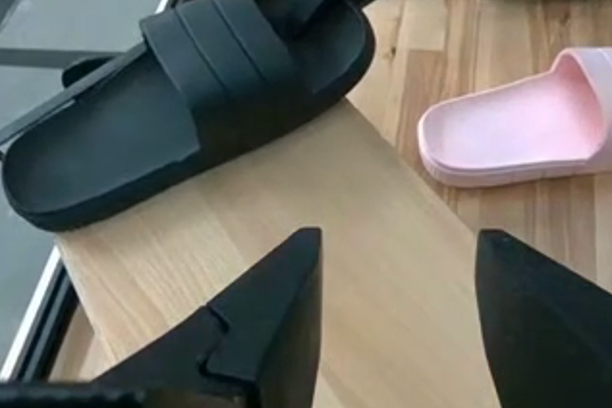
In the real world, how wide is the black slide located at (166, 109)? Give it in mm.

94 millimetres

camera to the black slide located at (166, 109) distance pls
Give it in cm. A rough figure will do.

38 centimetres

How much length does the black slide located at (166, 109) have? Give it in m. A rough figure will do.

0.24 metres

